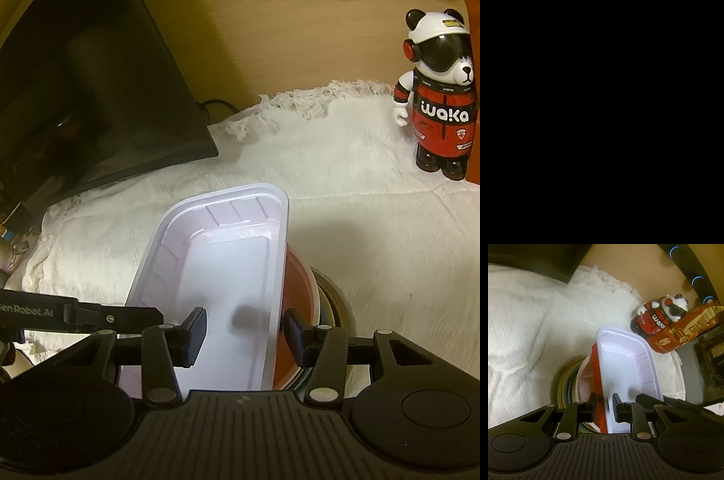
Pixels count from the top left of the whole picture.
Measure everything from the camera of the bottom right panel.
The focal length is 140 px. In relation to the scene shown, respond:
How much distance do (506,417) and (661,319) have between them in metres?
0.519

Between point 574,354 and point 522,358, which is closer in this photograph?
point 522,358

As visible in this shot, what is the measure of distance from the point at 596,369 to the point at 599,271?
35.6 centimetres

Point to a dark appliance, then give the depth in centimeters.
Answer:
(712,360), 50.9 centimeters

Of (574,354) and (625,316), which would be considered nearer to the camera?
(574,354)

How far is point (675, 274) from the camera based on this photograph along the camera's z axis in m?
0.374

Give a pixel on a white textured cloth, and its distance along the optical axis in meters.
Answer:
[512, 325], 0.223 meters

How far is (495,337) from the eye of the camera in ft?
0.652

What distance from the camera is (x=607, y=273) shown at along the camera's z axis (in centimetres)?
37.1

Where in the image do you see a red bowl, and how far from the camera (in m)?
[596, 374], 0.157 m

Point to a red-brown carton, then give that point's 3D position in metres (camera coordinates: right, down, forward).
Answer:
(685,331), at (0.303, -0.117, 0.445)

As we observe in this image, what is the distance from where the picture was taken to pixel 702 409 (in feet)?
0.581

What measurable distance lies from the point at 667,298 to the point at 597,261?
0.258 m

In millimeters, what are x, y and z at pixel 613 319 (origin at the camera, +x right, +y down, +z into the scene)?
(28, -150, 458)

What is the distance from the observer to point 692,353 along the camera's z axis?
601 millimetres

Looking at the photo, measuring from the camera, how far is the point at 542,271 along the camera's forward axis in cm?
24.2

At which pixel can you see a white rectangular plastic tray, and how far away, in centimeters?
(621, 367), 22.3 centimeters

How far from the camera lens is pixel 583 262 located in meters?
0.347

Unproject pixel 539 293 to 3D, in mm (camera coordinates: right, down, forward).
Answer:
(-156, -163, 263)

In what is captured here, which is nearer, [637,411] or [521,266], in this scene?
[637,411]

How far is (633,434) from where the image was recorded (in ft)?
0.199

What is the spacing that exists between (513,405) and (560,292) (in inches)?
11.36
